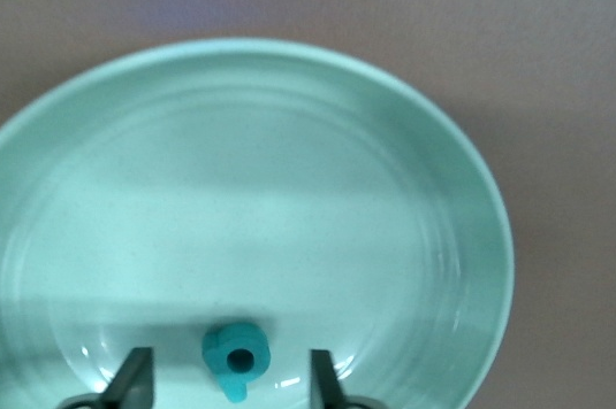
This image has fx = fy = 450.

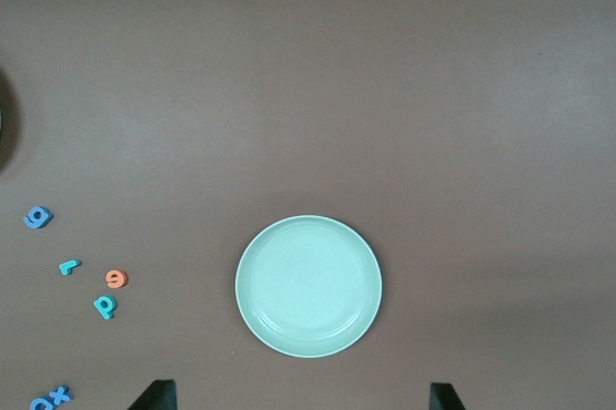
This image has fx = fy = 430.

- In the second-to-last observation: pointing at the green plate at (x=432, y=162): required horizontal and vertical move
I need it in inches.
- You'd go 2.6 inches to the right and 3.0 inches up.
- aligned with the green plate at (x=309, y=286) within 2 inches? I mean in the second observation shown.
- No
